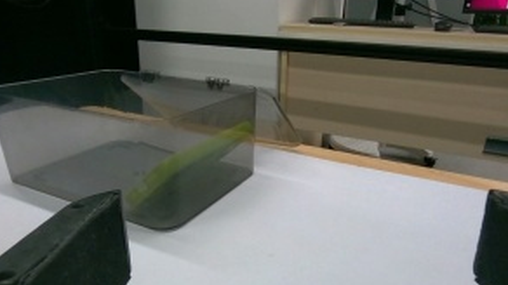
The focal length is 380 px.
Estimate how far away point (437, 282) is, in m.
0.272
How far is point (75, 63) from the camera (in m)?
1.579
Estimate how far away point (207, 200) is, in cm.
35.9
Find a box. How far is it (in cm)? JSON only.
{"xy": [143, 132], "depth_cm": 28.9}
